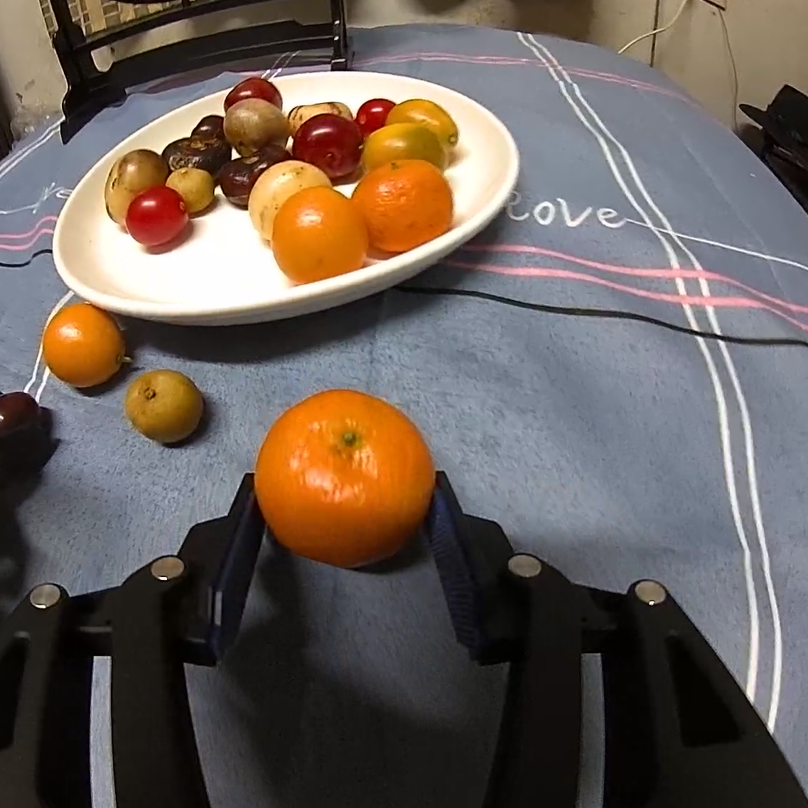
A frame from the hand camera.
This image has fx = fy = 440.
Width-wise, the mandarin seen at <344, 469> comes in at 4.2 centimeters.
Measured point to point, the mandarin seen at <344, 469> and the white plate seen at <221, 276> are 12.9 centimeters apart.
Of the mandarin seen at <344, 469> and the white plate, the camera is farther from the white plate.
